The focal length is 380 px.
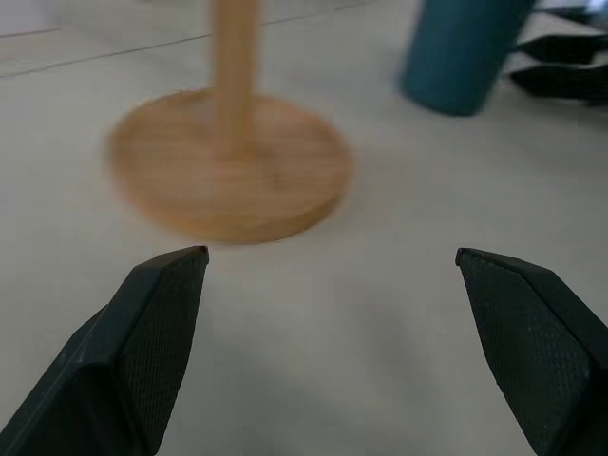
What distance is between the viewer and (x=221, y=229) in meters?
0.17

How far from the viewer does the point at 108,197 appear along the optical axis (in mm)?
181

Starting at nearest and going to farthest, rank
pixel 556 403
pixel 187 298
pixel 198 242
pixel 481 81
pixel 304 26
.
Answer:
pixel 556 403, pixel 187 298, pixel 198 242, pixel 481 81, pixel 304 26

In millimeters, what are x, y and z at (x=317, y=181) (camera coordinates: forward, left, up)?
(197, -7, 25)

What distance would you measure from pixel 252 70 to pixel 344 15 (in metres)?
0.34

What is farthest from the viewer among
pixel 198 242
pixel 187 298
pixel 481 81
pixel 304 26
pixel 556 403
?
pixel 304 26

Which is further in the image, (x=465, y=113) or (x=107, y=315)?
(x=465, y=113)

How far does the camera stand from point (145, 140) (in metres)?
0.20

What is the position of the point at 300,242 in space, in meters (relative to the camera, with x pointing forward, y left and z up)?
(0.183, 0.002, -0.007)

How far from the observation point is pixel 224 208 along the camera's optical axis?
174 millimetres

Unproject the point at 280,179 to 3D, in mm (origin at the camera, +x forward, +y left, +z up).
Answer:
(195, 12, 26)

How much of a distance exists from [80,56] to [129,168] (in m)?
0.17

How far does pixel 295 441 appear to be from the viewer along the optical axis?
104 mm

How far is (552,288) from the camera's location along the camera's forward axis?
0.07 m

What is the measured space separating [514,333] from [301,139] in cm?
17.1

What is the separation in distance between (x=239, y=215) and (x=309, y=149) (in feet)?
0.22

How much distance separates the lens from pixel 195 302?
3.67 inches

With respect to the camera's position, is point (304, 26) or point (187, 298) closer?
point (187, 298)

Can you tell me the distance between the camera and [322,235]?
189mm

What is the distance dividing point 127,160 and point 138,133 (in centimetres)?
2.1

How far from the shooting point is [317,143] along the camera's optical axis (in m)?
0.22

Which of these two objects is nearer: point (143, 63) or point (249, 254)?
point (249, 254)
